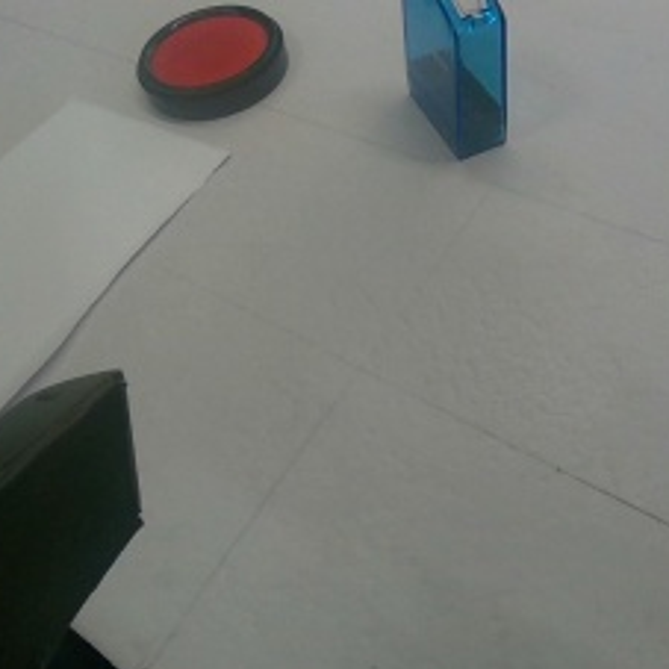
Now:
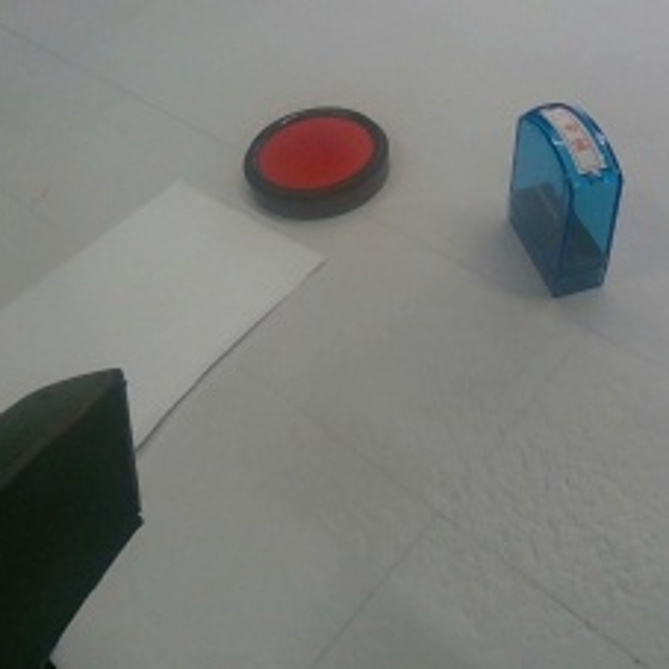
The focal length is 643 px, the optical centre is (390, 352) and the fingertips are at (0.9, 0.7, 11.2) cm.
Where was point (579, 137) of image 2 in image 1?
out of view
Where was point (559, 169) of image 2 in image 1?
[442, 18]
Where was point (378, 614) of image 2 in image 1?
[310, 466]
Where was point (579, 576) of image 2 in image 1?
[499, 404]
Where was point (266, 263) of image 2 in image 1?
[169, 165]
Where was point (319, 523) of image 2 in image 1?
[245, 394]
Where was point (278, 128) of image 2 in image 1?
[169, 32]
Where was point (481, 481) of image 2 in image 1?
[400, 335]
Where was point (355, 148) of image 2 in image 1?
[249, 42]
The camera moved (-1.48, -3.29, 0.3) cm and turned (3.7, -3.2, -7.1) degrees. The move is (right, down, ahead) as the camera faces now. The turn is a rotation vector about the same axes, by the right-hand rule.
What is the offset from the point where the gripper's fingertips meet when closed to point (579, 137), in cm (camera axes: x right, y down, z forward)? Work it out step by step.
Same point in image 1: out of view, so can't triangulate
Depth by eye ≈ 21.7 cm
Right of the camera = (x - centre x) × depth / focal length = (579 - 390) × 21.7 / 643 = 6.4 cm
Down from the camera = (y - centre y) × depth / focal length = (137 - 352) × 21.7 / 643 = -7.3 cm
From the fingertips = (right, down, depth) - fingertips = (6.4, -7.3, 21.7) - (0.9, 0.7, 11.2) = (5.5, -8.0, 10.5) cm
Between the fingers? no
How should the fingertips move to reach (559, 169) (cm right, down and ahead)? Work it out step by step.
Same point in image 1: (442, 18)
Lens distortion: small
Without the rotation = (442, 18) rotated by (-3.7, 3.2, 7.1) degrees = (514, 78)
Parallax in y = 78 - 169 = -91 px
Pixels from centre = 78 - 352 = -274 px
Depth = (focal length × move down - pixels from centre × move ahead) / parallax = (643 × (-3.29) - (-274) × 0.3) / (-91) = (-2115.47 - (-82.2)) / (-91) = -2033.27 / (-91) = 22.3 cm
Right of the camera = (x - centre x) × depth / focal length = (559 - 390) × 22.3 / 643 = 5.9 cm
Down from the camera = (y - centre y) × depth / focal length = (169 - 352) × 22.3 / 643 = -6.3 cm
From the fingertips = (right, down, depth) - fingertips = (5.9, -6.3, 22.3) - (0.9, 0.7, 11.2) = (5.0, -7.0, 11.1) cm
Between the fingers? no
